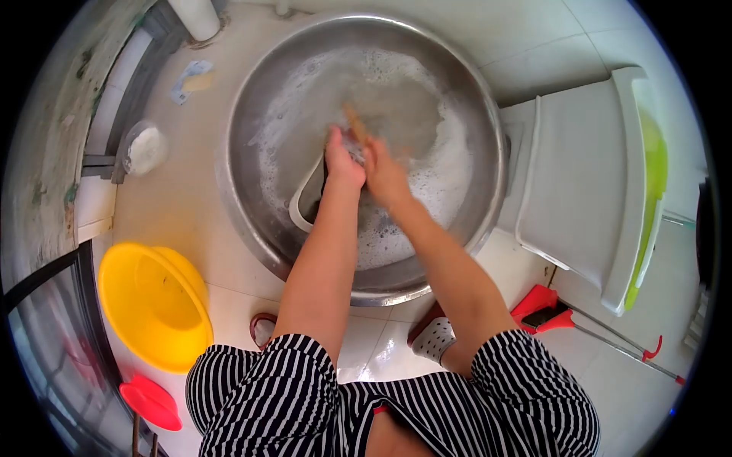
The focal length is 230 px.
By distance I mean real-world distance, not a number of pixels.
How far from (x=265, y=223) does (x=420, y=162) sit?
335 mm

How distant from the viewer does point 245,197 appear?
1.140ft

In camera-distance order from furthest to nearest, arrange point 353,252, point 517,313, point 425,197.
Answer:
point 517,313 > point 425,197 > point 353,252

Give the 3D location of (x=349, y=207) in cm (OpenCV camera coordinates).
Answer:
(-1.1, -4.4, 35.7)

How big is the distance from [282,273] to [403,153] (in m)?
0.333

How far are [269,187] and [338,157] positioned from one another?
0.146 metres

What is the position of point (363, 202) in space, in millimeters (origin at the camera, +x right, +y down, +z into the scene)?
(15, -68, 477)

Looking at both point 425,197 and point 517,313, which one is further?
point 517,313

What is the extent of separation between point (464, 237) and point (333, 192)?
0.327 m

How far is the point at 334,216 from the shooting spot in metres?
0.336

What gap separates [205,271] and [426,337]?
22.77 inches

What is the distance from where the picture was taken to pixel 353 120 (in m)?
0.413

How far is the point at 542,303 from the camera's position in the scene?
2.253ft

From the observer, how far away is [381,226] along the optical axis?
48.7 cm

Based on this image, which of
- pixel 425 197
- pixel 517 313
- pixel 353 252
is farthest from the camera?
pixel 517 313

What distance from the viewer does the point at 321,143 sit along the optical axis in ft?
1.384

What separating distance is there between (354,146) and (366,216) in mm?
145

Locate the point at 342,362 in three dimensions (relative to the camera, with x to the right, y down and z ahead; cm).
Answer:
(-4.1, 37.2, 61.6)

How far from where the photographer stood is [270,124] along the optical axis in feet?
1.281

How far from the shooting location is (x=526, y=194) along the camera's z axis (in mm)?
377

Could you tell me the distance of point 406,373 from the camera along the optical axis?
62.6 centimetres

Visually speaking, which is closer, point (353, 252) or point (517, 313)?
point (353, 252)
